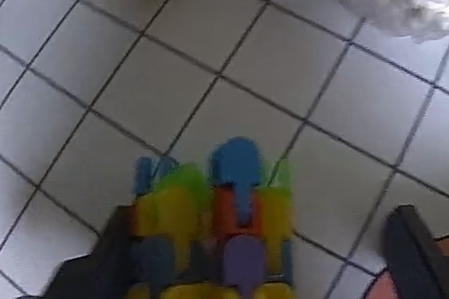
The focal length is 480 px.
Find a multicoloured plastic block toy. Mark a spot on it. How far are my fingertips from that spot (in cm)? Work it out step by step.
Where the fingertips would meet: at (263, 221), depth ≈ 12.9 cm
Multicoloured plastic block toy: at (213, 262), depth ≈ 9.7 cm
Ahead = object depth − fingertip depth = 9.7 − 12.9 = -3.2 cm
Right of the fingertips ≈ -1.1 cm
Down from the fingertips ≈ 0.0 cm
Straight-line distance = √(ahead² + right² + down²) = √((-3.2)² + (-1.1)² + 0.0²) = 3.4 cm
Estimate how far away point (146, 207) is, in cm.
10.2
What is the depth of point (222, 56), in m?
0.145
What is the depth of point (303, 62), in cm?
14.4
